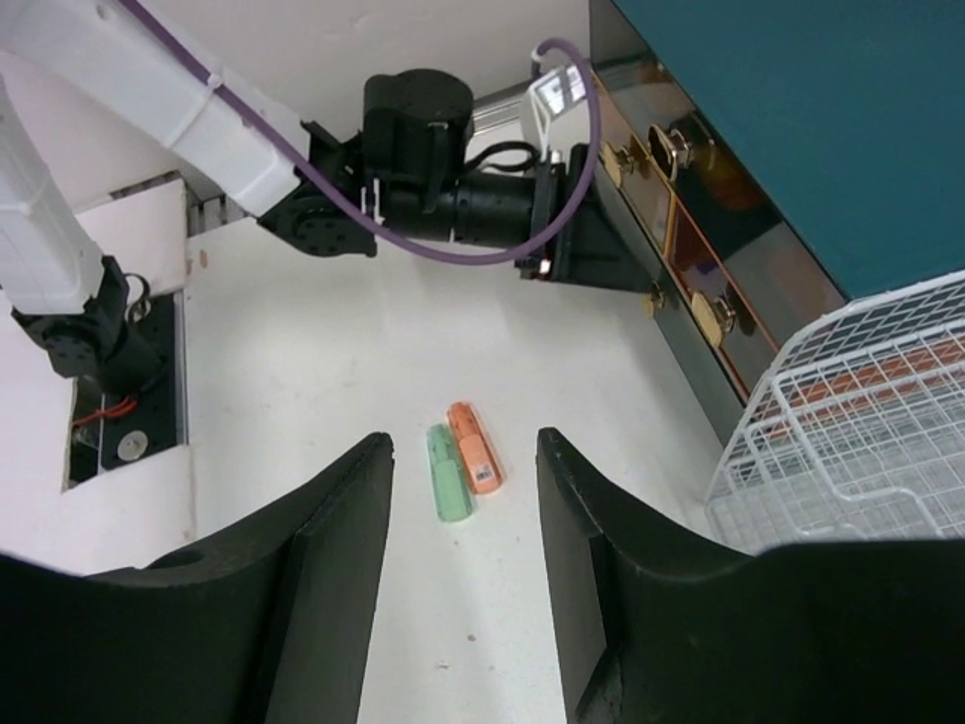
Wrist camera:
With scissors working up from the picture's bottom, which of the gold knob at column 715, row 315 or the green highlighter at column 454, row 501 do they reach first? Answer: the green highlighter
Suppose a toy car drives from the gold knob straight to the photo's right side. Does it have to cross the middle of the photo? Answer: no
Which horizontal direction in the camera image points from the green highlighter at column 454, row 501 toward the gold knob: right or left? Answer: right
